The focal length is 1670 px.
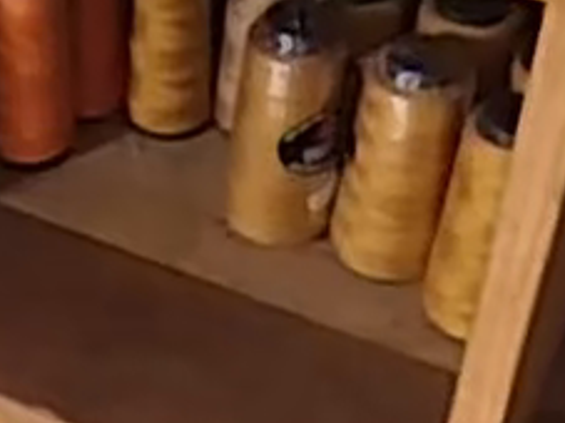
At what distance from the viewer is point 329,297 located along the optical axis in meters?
0.75

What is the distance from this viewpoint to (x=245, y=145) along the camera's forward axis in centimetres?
74.2

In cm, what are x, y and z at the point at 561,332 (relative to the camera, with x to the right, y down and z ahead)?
(11.6, 5.1, 72.4)

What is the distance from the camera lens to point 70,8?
2.514ft

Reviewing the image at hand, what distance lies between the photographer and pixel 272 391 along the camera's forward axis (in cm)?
70.0

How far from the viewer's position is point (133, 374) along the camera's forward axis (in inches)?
27.98

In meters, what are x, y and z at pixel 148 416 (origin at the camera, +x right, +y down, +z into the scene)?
(-0.055, 0.085, 0.691)

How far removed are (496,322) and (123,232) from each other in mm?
272

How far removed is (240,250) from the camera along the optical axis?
0.77 meters

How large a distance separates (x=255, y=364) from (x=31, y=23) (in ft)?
0.60

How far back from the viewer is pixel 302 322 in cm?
73.6

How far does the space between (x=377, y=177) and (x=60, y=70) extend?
0.16 meters

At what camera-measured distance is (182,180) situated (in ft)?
2.62

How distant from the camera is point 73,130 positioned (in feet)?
2.63

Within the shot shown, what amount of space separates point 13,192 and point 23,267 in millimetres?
47

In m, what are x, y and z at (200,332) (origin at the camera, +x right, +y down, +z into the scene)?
(-0.036, 0.053, 0.735)

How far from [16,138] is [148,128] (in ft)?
0.23
